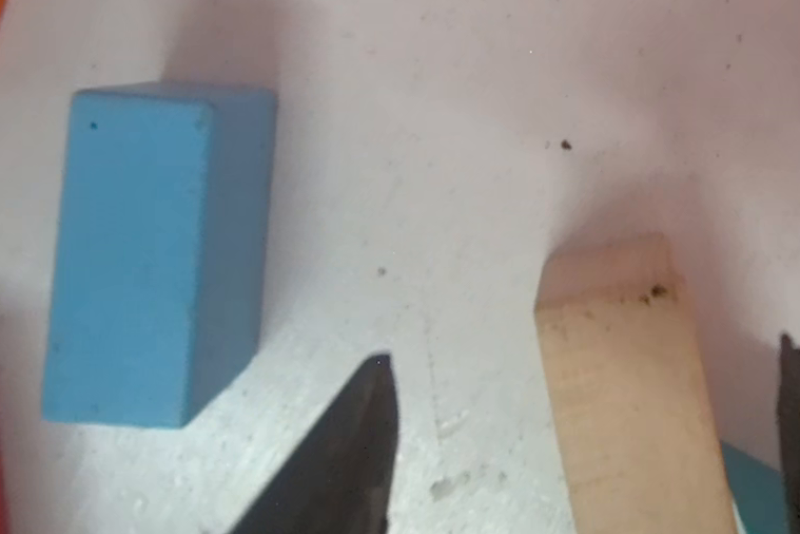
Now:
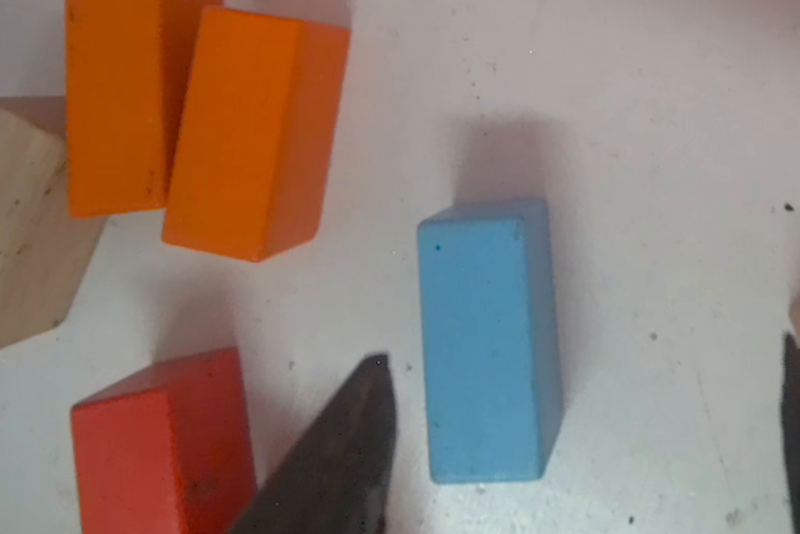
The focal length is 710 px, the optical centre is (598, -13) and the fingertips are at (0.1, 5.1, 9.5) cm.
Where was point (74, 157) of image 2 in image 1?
out of view
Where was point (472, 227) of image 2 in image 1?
[145, 107]
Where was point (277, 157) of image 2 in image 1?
out of view
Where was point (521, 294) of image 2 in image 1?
[193, 198]
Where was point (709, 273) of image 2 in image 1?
[460, 208]
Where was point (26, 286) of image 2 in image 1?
out of view
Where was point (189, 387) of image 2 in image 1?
out of view
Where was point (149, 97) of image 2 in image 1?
out of view
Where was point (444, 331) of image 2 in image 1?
[85, 232]
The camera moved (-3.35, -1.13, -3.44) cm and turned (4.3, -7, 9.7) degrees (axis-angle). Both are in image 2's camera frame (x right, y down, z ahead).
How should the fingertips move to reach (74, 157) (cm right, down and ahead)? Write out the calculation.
Match in image 1: out of view, so can't triangulate
Depth by eye ≈ 19.6 cm
Right of the camera ≈ -14.5 cm
Down from the camera ≈ 4.4 cm
From the fingertips = (right, down, depth) - fingertips = (-14.5, 4.4, 19.6) - (0.1, 5.1, 9.5) = (-14.6, -0.7, 10.1) cm
Between the fingers? no
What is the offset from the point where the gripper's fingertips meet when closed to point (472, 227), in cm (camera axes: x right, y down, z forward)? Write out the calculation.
Match in image 1: (145, 107)
Lens distortion: small
Without the rotation = (145, 107) rotated by (-4.3, 7, -9.7) degrees = (280, 217)
Disparity in x = 280 - 472 = -192 px
Pixels from centre = 280 - 598 = -318 px
Depth = (focal length * move right - pixels from centre * move ahead) / disparity = (710 * (-3.35) - (-318) * (-3.44)) / (-192) = (-2378.5 - 1093.92) / (-192) = -3472.42 / (-192) = 18.1 cm
Right of the camera ≈ -3.2 cm
Down from the camera ≈ 5.7 cm
From the fingertips = (right, down, depth) - fingertips = (-3.2, 5.7, 18.1) - (0.1, 5.1, 9.5) = (-3.3, 0.6, 8.6) cm
Between the fingers? no
